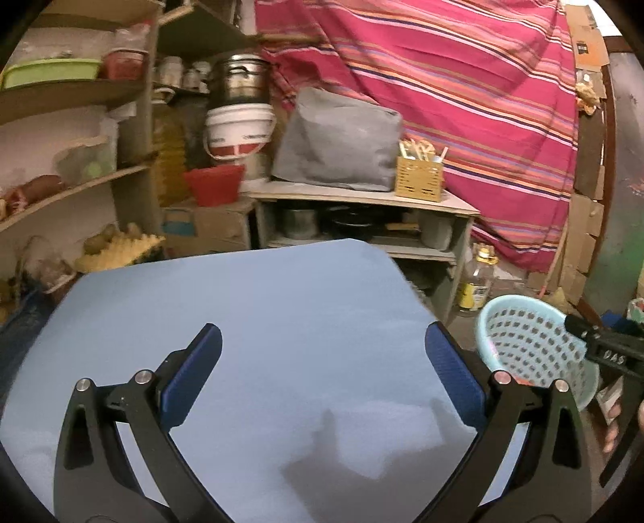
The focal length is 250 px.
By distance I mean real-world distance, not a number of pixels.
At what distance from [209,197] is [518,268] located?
1737 millimetres

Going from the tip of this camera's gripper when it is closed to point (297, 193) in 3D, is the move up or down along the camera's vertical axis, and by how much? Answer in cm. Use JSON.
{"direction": "up", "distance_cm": 23.4}

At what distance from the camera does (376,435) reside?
183 millimetres

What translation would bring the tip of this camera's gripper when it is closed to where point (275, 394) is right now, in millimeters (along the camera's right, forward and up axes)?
(-48, 98, -110)

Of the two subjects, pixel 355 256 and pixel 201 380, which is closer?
pixel 201 380

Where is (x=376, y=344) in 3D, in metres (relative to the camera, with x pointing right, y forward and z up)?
(0.068, 0.294, -0.111)

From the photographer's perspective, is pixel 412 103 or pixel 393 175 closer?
pixel 393 175

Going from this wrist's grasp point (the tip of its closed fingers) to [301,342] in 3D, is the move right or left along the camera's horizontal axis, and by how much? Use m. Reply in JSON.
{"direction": "left", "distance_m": 0.025}

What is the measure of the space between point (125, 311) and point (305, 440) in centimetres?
35.9

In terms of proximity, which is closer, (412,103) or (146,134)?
(146,134)

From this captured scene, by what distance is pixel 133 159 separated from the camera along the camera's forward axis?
0.62m

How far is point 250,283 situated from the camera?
41.6 cm

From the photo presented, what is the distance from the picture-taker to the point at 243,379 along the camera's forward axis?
243 millimetres

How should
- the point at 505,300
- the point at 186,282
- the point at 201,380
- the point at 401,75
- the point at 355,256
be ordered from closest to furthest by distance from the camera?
the point at 201,380
the point at 505,300
the point at 186,282
the point at 355,256
the point at 401,75

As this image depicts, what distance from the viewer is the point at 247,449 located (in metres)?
0.17

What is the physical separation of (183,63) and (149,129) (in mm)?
575

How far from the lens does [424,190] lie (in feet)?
2.43

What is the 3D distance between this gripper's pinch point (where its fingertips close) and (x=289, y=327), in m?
0.21

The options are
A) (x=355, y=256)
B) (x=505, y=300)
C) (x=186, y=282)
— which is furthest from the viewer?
(x=355, y=256)

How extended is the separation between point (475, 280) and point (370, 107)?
0.87 metres

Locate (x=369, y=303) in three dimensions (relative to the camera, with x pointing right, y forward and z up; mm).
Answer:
(72, 370, -71)

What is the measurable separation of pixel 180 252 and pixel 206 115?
23.35 inches

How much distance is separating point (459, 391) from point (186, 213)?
85.5cm

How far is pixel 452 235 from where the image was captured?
828 mm

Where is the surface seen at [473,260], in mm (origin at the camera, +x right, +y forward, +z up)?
(716, 1020, -18)

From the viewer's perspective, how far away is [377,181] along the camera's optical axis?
812mm

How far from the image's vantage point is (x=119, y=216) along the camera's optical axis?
2.441ft
